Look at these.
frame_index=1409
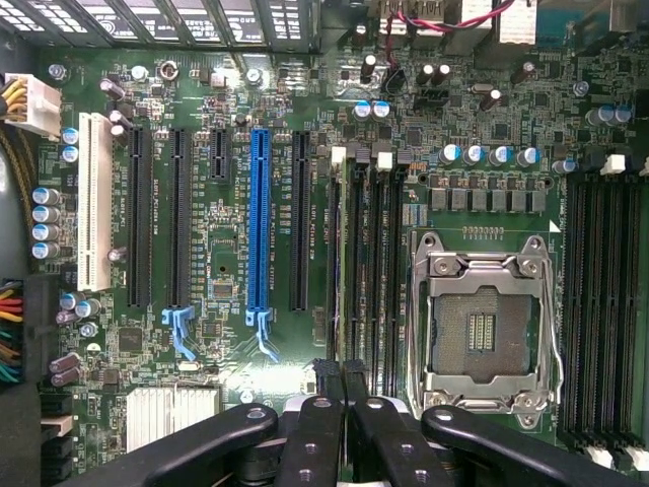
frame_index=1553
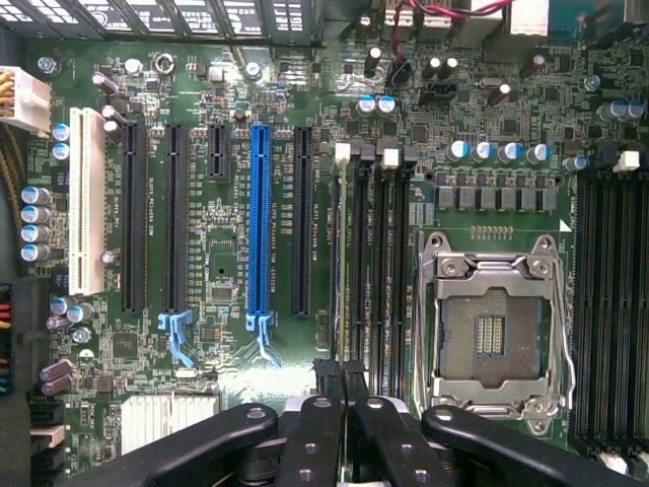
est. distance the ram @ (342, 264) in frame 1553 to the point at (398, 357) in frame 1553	56 mm
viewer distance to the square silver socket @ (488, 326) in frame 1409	207 mm
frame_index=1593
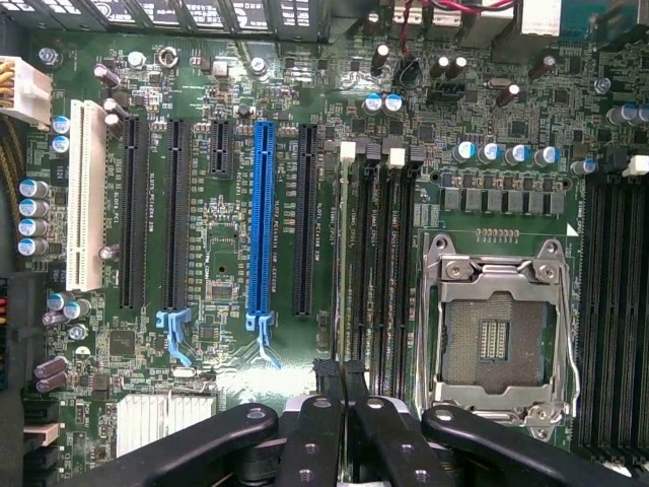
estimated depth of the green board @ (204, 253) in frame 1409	207 mm
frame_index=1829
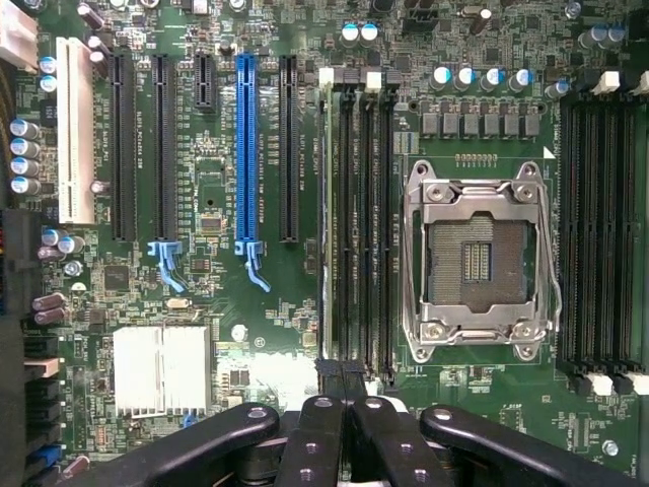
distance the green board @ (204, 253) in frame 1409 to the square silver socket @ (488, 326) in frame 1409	152 mm
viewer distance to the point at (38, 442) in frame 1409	182 mm
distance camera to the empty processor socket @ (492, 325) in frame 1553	200 mm
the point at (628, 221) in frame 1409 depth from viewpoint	208 mm
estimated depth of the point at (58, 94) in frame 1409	200 mm
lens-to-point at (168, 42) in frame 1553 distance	194 mm
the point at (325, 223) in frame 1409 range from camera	207 mm
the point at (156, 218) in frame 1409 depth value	205 mm
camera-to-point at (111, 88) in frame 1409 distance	193 mm
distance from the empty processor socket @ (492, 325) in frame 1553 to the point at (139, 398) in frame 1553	179 mm
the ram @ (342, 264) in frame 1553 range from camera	192 mm
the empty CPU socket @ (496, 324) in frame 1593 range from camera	196 mm
